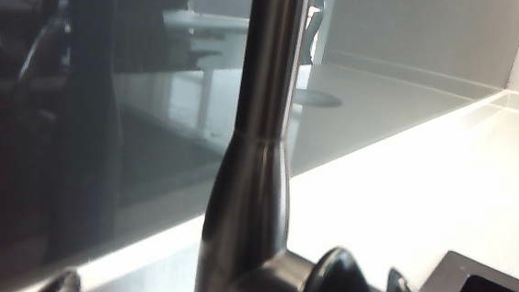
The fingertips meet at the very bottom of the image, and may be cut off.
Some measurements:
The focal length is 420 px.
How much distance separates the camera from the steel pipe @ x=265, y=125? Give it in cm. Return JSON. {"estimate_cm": 17.6}
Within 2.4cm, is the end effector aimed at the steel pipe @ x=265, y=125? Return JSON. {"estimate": true}
